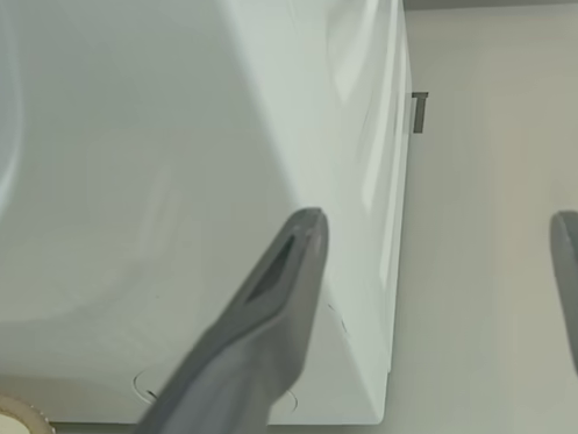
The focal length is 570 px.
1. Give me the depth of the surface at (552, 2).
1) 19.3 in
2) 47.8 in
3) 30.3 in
3
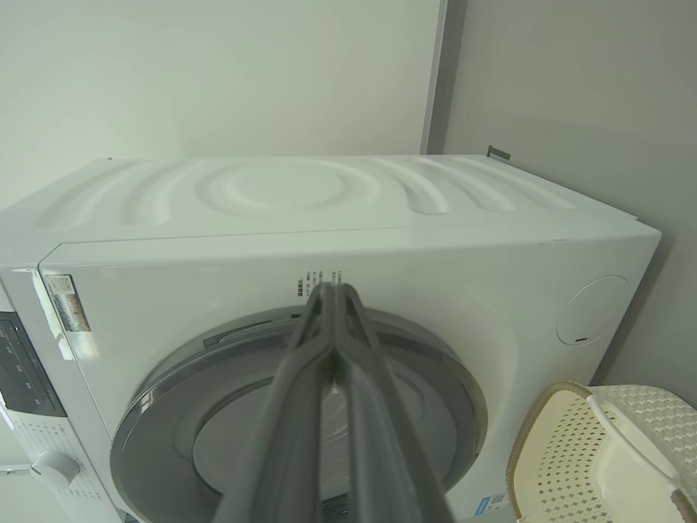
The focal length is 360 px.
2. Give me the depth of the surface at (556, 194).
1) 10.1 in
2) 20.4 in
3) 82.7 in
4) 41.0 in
2
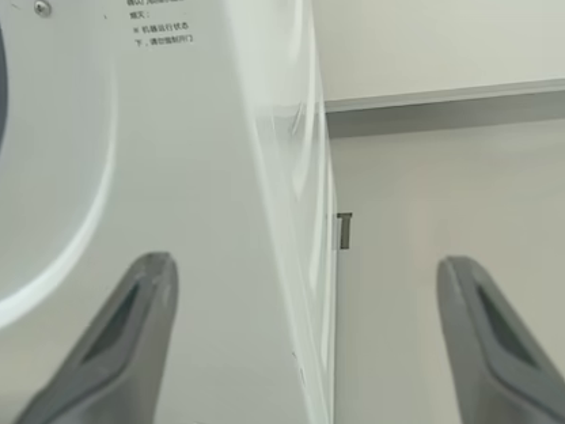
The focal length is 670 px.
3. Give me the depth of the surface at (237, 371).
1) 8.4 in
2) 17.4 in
2
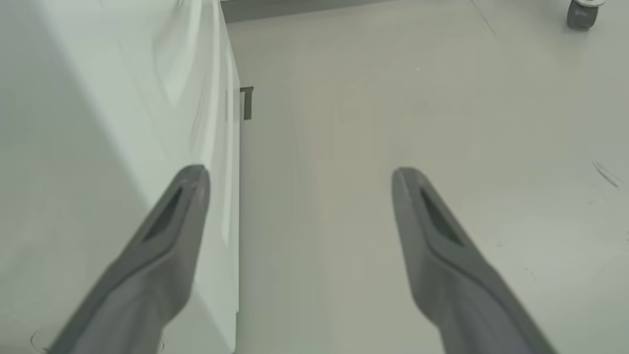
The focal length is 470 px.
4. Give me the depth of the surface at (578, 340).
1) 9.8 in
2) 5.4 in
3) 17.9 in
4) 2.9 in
3
